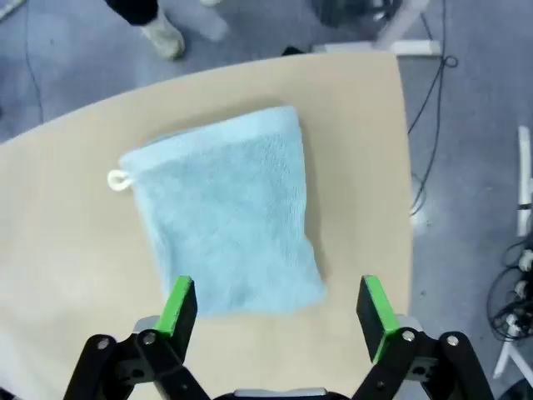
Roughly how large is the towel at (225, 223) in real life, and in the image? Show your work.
Real size ≈ 17.8 cm
Opposite edges: (198, 127), (251, 311)
Apparent size = √((251 - 198)² + (311 - 127)²) = 191 px
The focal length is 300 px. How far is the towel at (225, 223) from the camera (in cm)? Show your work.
Depth = focal length × real size / apparent size = 300 × 17.8 / 191 = 28.0 cm
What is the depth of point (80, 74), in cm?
118.3
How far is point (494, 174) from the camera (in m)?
1.06
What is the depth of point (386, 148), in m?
0.26
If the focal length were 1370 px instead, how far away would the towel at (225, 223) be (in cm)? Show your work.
Depth = focal length × real size / apparent size = 1370 × 17.8 / 191 = 127.7 cm
